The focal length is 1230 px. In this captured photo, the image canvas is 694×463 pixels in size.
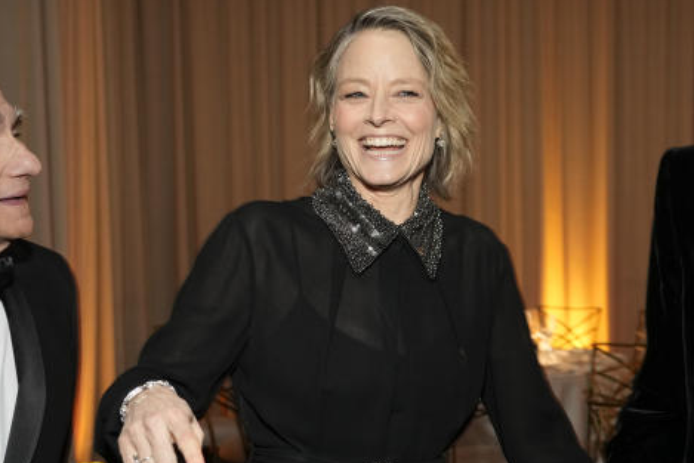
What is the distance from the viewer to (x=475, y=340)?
83.2 inches

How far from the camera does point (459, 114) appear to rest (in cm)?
217

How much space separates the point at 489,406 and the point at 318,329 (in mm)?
362

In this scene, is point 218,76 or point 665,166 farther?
point 218,76

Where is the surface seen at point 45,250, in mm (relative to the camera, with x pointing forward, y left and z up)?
(2402, 570, -39)

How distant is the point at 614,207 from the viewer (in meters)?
9.31

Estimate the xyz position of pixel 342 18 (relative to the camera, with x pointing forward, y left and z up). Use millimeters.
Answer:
(8476, 22, 1430)

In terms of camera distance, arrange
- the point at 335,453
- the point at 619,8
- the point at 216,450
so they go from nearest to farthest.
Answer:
1. the point at 335,453
2. the point at 216,450
3. the point at 619,8

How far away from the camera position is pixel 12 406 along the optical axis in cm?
213

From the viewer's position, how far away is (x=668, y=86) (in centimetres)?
949

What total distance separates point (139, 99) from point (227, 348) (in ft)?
20.6

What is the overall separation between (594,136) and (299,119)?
2.38m

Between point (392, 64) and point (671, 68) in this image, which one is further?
point (671, 68)

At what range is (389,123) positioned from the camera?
2.06 metres

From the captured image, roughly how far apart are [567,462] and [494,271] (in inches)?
14.2

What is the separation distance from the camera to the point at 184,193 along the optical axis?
812 centimetres

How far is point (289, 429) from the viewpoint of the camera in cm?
200

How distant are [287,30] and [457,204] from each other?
1.65m

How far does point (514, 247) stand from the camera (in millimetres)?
9015

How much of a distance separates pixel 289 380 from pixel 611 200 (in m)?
7.59

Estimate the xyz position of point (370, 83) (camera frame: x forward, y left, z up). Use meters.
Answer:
(2.07, -0.04, 0.24)

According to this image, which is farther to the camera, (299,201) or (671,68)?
(671,68)

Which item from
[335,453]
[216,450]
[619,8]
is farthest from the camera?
[619,8]
